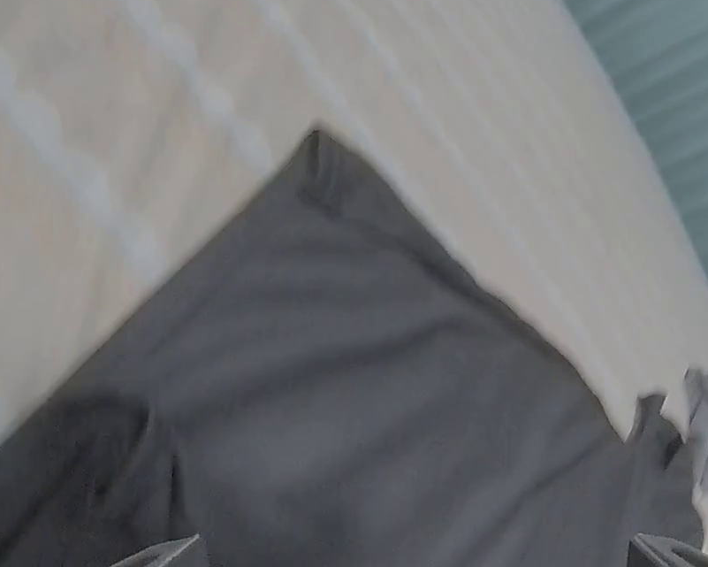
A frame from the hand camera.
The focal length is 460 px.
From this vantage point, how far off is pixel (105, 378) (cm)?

approximately 13.9 centimetres

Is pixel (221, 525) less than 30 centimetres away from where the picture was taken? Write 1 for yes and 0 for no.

1

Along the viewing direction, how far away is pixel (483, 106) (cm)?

approximately 39.9 centimetres

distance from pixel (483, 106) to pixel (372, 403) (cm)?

approximately 31.5 centimetres

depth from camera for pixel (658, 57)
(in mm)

approximately 1247 millimetres

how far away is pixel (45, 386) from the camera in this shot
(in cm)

approximately 12.8 centimetres

